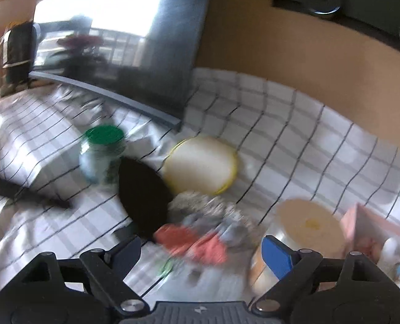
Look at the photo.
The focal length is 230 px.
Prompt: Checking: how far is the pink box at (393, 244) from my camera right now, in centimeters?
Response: 21.6 cm

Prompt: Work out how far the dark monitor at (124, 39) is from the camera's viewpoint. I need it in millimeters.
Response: 344 mm

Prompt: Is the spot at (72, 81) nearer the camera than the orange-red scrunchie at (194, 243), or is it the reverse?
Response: The orange-red scrunchie at (194, 243)

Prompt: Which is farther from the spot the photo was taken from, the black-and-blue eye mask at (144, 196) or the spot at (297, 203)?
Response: The black-and-blue eye mask at (144, 196)

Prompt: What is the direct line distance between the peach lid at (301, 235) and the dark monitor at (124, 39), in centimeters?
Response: 39.3 cm

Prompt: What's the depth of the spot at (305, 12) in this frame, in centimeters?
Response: 27.1 cm

